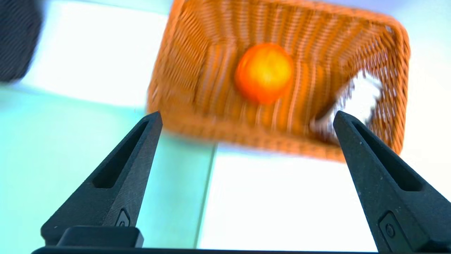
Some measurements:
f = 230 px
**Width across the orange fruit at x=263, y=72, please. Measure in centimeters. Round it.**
8 centimeters

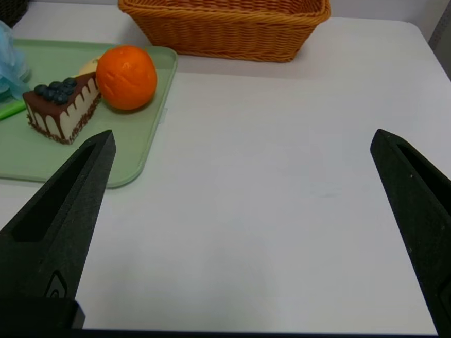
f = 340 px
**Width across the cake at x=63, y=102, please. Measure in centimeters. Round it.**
8 centimeters

